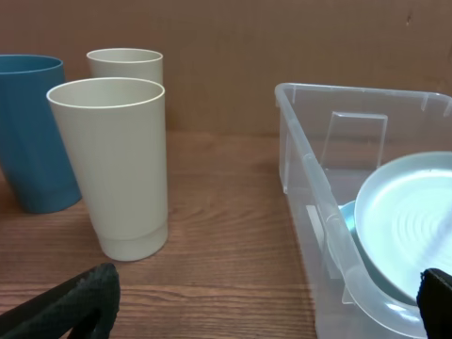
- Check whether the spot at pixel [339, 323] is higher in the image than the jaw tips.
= no
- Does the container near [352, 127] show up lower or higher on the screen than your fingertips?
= higher
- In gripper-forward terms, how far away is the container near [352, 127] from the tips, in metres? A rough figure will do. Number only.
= 0.39
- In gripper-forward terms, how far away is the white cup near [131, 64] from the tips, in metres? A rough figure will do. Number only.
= 0.31
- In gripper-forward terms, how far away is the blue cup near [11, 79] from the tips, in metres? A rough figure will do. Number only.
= 0.22
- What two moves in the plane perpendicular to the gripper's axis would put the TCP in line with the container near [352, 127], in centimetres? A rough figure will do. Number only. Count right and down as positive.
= (13, 8)
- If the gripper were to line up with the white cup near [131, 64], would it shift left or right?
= left
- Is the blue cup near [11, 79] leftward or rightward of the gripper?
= left
